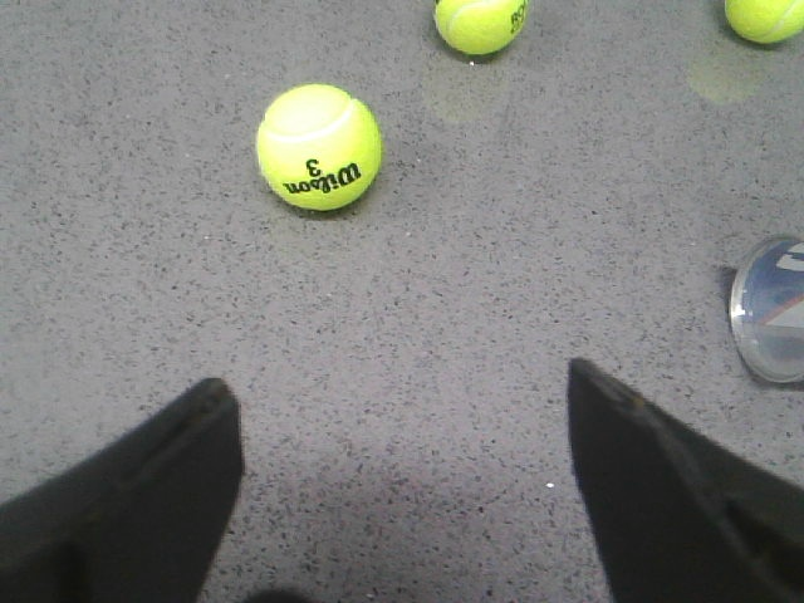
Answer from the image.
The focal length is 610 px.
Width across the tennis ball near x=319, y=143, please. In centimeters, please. 6.6
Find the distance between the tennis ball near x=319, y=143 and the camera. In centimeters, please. 31.2
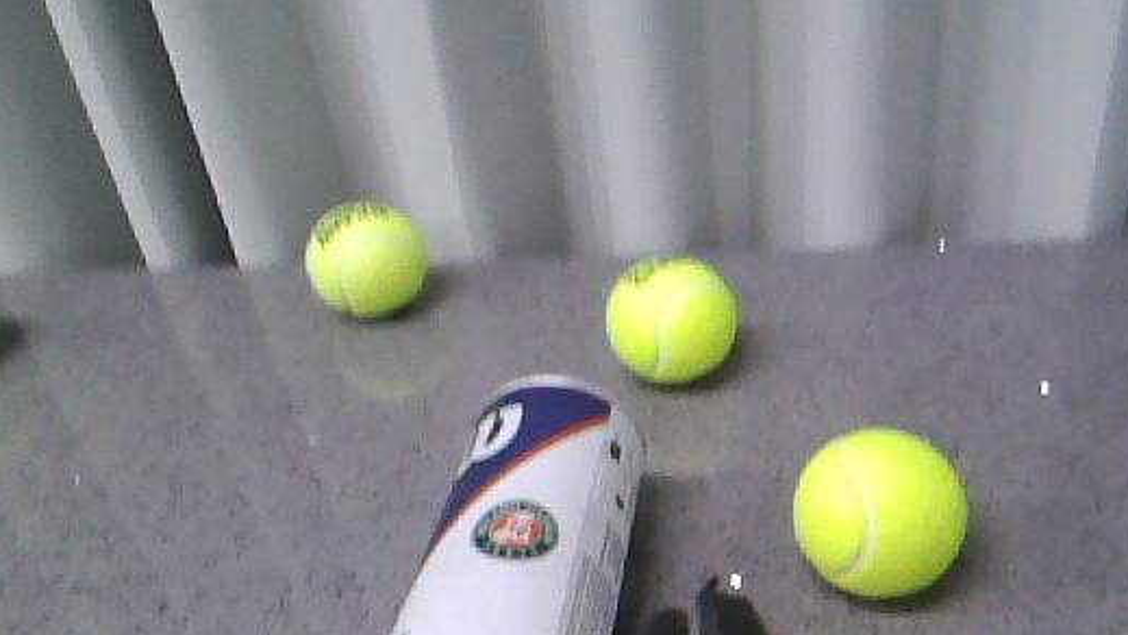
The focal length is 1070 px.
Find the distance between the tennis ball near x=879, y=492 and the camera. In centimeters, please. 39.2
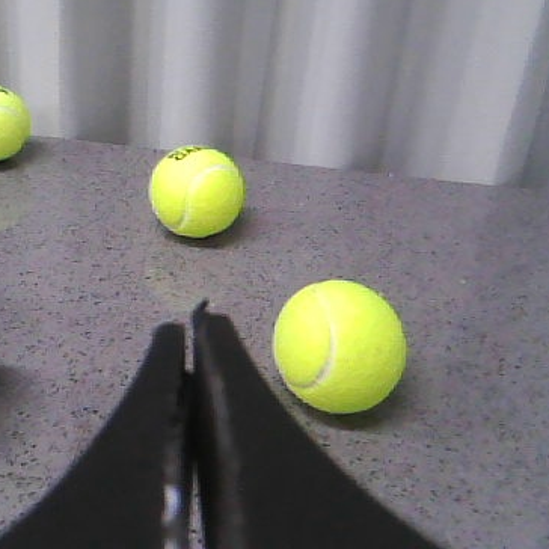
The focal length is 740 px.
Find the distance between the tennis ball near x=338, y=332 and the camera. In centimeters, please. 35.6
